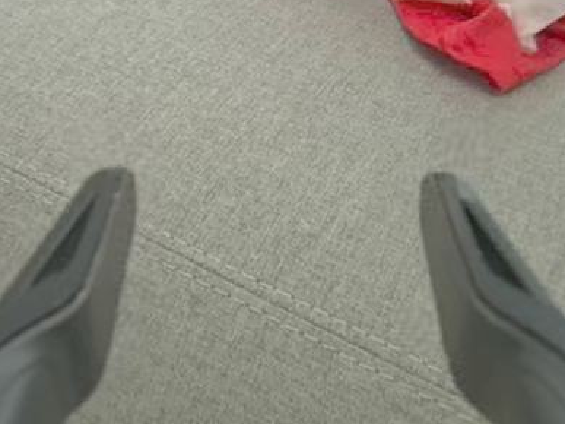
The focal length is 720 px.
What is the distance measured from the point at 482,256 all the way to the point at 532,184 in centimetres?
18.5

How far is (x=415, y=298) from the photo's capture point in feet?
0.750

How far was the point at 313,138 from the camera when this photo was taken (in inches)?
10.40

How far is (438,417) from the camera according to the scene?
215mm

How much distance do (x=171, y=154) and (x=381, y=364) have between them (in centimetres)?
10.1

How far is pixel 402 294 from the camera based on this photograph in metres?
0.229

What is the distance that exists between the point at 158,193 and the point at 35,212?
1.73 inches

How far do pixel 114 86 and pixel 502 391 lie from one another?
22.3cm

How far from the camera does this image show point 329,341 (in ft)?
0.736

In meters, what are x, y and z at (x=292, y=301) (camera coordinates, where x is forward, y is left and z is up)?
(0.229, -0.003, -0.028)

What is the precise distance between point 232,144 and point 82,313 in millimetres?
182

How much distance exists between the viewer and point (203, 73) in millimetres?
283

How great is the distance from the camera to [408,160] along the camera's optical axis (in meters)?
0.261

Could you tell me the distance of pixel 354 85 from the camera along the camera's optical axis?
288mm

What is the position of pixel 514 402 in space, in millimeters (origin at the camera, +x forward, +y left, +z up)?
(75, -24, -19)

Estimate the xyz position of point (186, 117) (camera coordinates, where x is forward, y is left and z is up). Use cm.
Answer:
(26.5, 3.6, 3.5)

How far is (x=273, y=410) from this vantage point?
22.5cm
